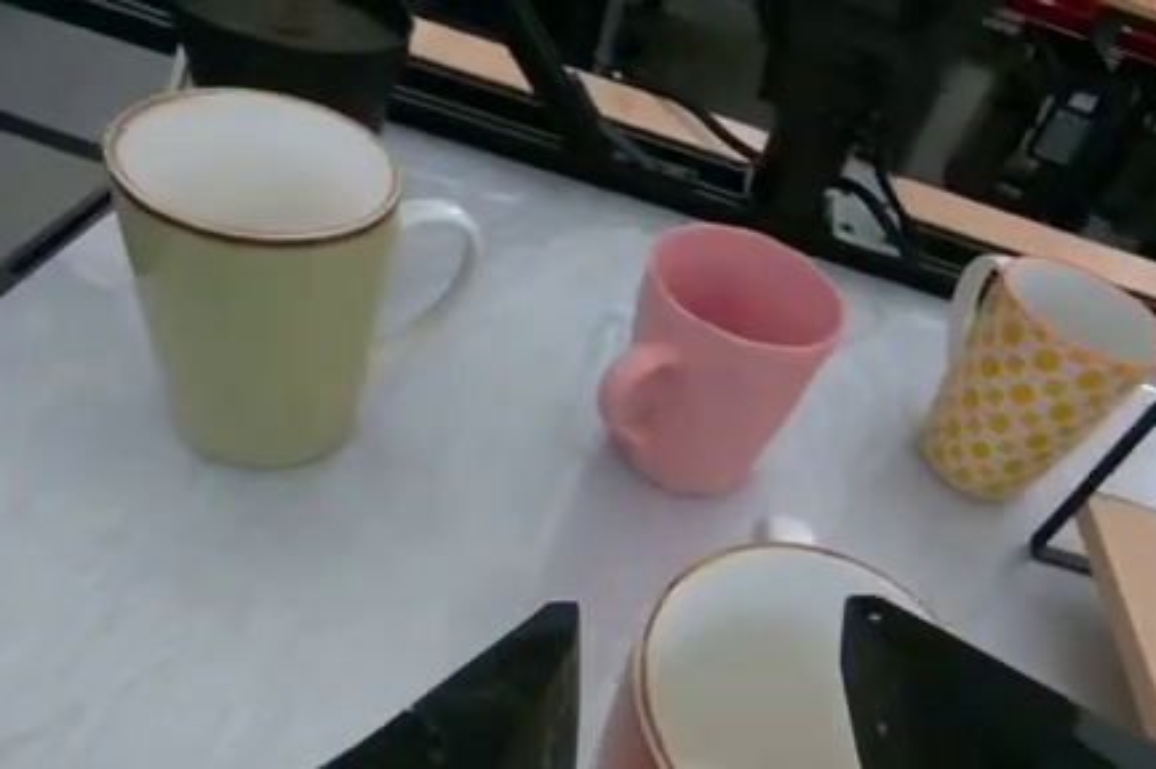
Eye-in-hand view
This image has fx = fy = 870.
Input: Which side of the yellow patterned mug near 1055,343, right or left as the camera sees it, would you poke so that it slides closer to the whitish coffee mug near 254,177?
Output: right
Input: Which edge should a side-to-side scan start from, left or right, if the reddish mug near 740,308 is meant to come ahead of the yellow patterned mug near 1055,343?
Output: left
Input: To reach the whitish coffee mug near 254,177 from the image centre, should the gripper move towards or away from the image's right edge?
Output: away from
